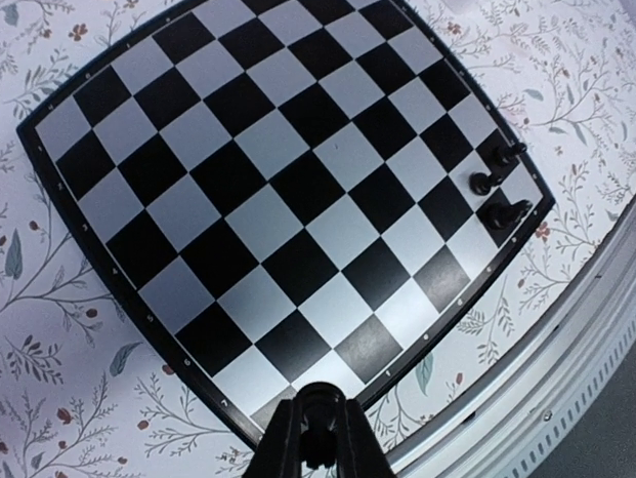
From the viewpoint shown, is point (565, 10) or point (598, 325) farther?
point (565, 10)

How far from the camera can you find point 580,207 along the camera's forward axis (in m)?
0.26

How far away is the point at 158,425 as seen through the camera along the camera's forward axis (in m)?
0.18

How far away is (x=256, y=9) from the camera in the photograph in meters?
0.20

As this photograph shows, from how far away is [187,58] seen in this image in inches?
7.28

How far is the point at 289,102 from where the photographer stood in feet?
0.64

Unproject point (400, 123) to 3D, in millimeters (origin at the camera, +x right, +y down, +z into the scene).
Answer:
(52, -72, 208)

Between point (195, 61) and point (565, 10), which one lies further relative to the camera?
point (565, 10)

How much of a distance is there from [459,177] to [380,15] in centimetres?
12.8

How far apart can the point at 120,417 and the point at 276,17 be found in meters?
0.28

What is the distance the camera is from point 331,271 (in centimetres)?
19.4

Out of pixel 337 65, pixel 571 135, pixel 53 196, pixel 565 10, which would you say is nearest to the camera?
pixel 53 196

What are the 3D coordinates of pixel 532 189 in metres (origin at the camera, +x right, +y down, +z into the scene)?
(0.160, -0.037, 0.226)

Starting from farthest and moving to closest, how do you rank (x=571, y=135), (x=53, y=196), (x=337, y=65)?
(x=571, y=135) → (x=337, y=65) → (x=53, y=196)

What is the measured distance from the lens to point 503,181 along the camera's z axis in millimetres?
221

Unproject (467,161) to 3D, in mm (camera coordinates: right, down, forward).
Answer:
(100, -52, 216)

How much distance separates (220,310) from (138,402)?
0.09 metres

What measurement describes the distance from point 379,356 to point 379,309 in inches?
1.12

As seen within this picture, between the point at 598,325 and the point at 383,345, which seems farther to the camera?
the point at 598,325

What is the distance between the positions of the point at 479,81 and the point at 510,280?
0.16 metres

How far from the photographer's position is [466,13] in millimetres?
248

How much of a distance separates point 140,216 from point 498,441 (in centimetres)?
30.7

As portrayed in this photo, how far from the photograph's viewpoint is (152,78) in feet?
0.59
